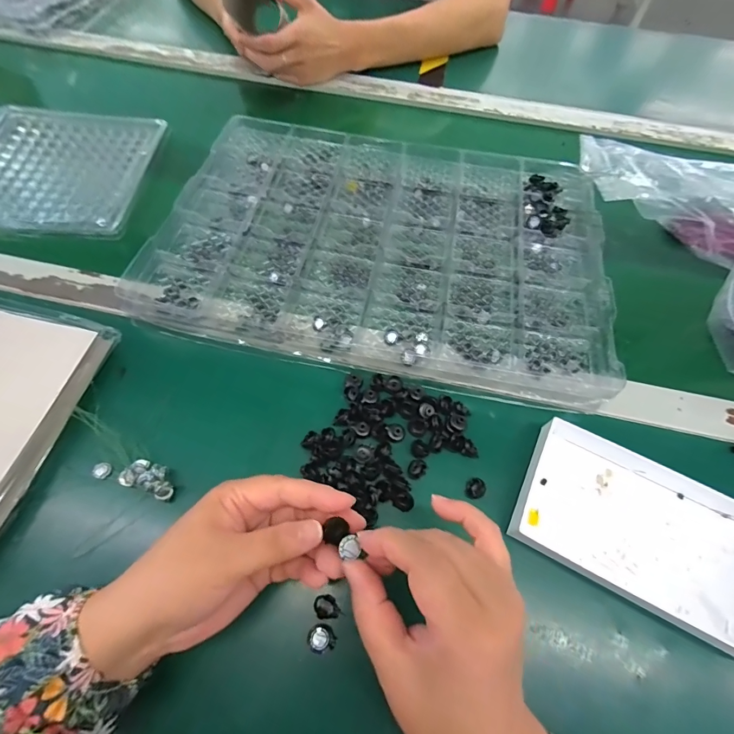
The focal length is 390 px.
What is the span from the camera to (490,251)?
419 millimetres

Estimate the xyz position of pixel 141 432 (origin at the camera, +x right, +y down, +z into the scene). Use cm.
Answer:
(-19.0, 5.5, 32.8)

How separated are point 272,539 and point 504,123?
2.113ft

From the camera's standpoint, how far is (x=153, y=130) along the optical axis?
0.521 metres

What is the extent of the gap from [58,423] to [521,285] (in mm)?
429

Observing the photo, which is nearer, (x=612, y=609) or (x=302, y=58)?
(x=612, y=609)

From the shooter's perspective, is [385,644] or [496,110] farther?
[496,110]

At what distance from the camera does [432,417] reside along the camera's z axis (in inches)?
13.11

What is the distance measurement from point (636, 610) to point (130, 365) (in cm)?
45.1

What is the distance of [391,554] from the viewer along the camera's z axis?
191mm

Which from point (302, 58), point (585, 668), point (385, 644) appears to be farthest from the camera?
point (302, 58)

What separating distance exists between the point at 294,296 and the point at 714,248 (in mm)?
466

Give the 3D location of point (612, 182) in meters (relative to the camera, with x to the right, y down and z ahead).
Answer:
(0.274, -0.205, 0.435)

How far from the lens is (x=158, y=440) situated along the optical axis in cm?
32.9

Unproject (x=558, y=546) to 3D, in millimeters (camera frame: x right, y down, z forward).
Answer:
(144, 135, 293)

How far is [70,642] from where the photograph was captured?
193 millimetres

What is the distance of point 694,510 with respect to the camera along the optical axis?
310 mm

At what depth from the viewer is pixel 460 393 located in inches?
13.99

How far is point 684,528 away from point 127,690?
15.30 inches

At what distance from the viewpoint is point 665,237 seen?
0.480m

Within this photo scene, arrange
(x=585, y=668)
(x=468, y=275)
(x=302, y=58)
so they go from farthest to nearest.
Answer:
1. (x=302, y=58)
2. (x=468, y=275)
3. (x=585, y=668)

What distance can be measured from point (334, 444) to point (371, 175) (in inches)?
13.41

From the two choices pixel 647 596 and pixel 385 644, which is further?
pixel 647 596
